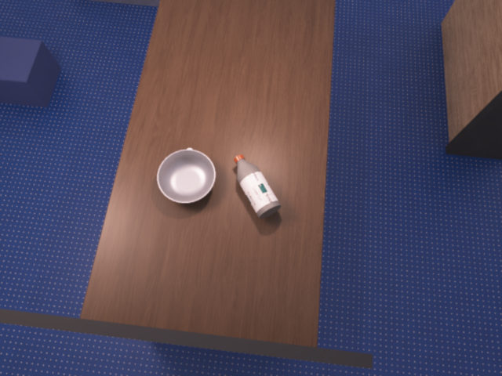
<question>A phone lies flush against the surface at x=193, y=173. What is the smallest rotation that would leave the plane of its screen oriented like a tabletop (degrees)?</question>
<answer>2</answer>
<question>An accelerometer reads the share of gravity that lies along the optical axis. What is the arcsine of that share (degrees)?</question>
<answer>69</answer>
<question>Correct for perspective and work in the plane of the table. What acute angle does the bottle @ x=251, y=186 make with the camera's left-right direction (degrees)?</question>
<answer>62</answer>
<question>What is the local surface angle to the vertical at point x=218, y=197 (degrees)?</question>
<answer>90</answer>
